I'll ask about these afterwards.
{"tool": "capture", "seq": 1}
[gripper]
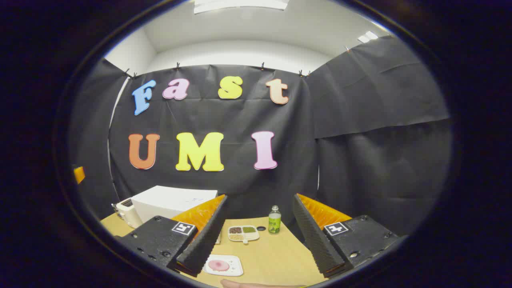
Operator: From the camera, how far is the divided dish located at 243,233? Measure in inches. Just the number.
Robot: 21.1
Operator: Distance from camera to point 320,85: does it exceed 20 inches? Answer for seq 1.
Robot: yes
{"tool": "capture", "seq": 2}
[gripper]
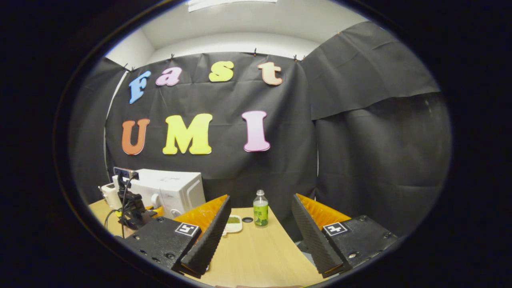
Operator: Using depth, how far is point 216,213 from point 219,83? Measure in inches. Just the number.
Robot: 37.8
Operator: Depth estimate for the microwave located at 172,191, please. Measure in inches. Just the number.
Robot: 13.3
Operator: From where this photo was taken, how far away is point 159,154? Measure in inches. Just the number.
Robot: 27.2
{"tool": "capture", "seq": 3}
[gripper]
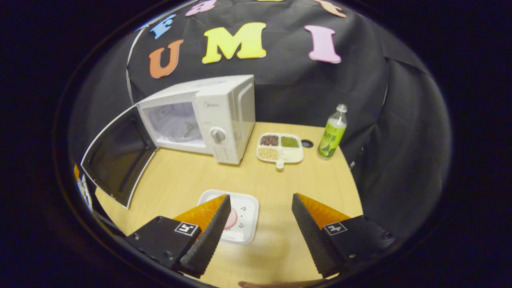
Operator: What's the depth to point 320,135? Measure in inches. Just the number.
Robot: 21.1
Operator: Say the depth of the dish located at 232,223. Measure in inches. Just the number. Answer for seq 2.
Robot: 19.0
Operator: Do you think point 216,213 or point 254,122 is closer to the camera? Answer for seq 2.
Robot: point 216,213
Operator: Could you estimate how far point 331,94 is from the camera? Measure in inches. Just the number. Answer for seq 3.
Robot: 21.7
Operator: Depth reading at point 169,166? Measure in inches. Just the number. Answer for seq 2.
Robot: 27.8
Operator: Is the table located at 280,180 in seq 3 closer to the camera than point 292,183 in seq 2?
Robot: yes
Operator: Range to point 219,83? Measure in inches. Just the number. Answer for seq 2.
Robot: 32.2
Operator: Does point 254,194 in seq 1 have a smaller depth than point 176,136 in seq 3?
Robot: no
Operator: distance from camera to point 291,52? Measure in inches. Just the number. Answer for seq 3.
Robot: 17.2
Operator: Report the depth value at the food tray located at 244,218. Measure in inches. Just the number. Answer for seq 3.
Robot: 10.1
